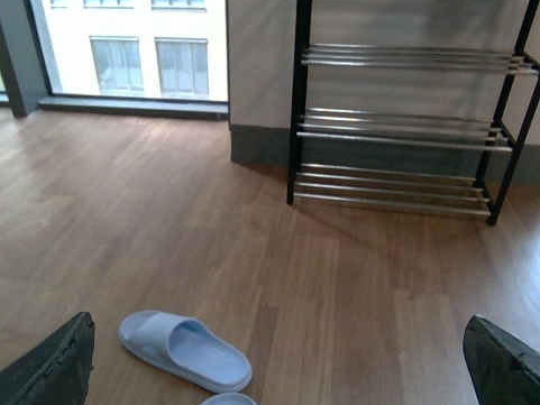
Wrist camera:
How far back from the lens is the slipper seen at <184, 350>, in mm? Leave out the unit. 723
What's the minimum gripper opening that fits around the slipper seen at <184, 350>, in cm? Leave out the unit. 9.3
